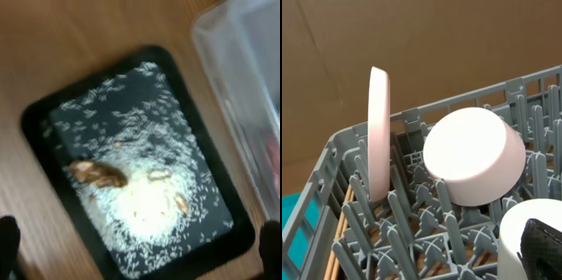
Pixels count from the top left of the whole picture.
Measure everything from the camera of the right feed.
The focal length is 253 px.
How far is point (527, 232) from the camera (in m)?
0.091
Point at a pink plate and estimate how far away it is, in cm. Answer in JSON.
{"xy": [379, 133], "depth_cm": 26.7}
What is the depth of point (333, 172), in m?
0.402
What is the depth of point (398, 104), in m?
0.600
